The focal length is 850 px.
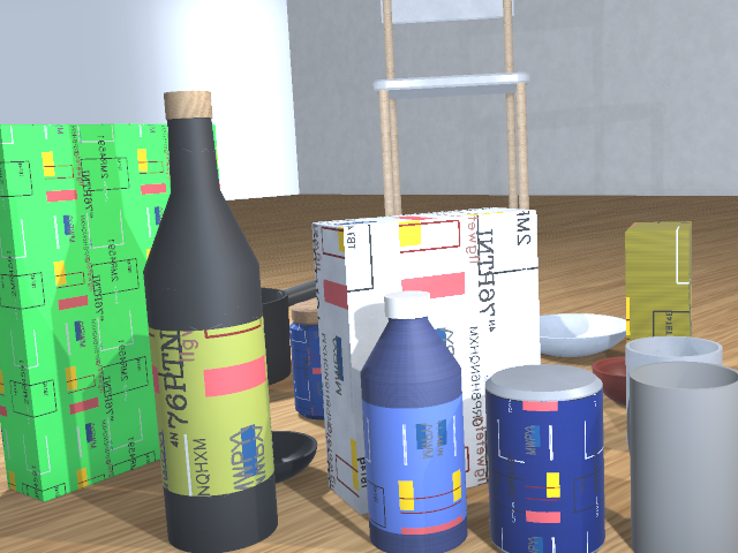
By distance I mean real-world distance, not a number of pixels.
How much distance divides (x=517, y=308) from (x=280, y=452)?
0.240 meters

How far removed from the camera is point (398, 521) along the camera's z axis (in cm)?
54.4

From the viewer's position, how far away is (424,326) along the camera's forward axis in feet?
1.791

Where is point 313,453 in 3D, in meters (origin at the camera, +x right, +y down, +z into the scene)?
(-0.044, 0.141, 0.683)

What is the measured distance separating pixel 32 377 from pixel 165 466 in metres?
0.157

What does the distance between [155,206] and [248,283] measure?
0.215 meters

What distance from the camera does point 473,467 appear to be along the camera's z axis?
0.648 metres

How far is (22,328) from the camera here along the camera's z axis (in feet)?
2.158

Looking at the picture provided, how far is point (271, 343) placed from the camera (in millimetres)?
980

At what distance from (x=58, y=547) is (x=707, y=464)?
42.8cm

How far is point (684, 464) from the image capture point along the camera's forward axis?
0.490m

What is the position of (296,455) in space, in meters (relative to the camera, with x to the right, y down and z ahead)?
(-0.060, 0.150, 0.720)

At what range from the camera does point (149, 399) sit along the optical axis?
745 millimetres

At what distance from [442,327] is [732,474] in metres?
0.221

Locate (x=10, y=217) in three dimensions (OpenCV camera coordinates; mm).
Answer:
(-264, -44, 645)

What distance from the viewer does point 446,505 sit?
1.786ft

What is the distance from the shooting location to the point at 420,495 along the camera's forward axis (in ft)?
1.765
